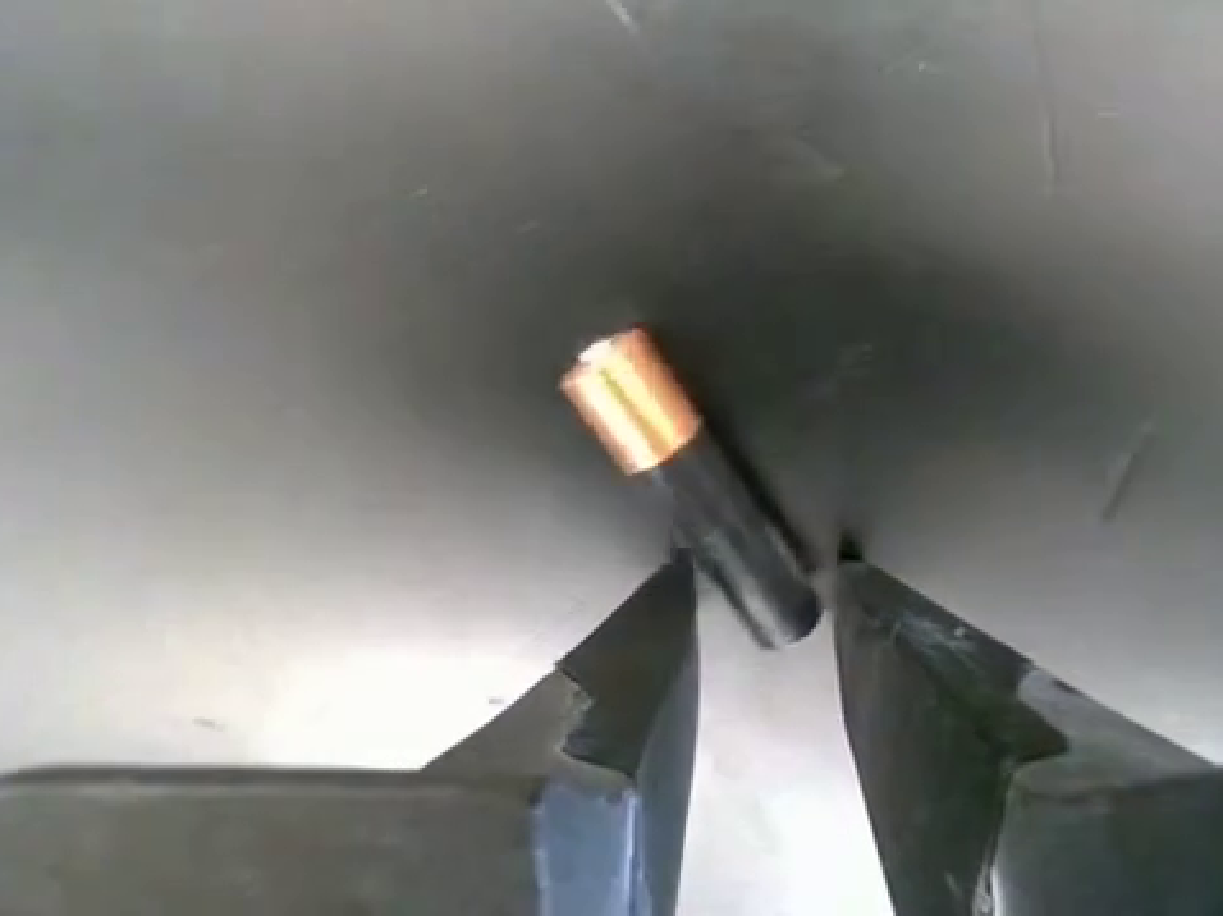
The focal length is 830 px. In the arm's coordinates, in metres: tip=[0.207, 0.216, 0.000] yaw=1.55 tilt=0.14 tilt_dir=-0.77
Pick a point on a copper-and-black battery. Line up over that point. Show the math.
Copper-and-black battery: pixel (689, 495)
Spot straight below the gripper: (759, 603)
Gap right in the image ~ -0.009 m
Gap up in the image ~ 0.016 m
Image right, in the arm's axes = (cos(yaw), sin(yaw)) = (cos(1.55), sin(1.55)) = (0.021, 1.000)
Image up, in the arm's axes = (-sin(yaw), cos(yaw)) = (-1.000, 0.021)
Move = gap right * image right + gap up * image up = -0.009 * (0.021, 1.000) + 0.016 * (-1.000, 0.021) = (-0.016, -0.009) m
Target = tip + move = (0.207, 0.216) + (-0.016, -0.009) = (0.191, 0.207) m
Length of the move = sqrt((-0.016)**2 + (-0.009)**2) = 0.018 m
Lined up already (within 0.02 m)? 0.018 < 0.02, so yes
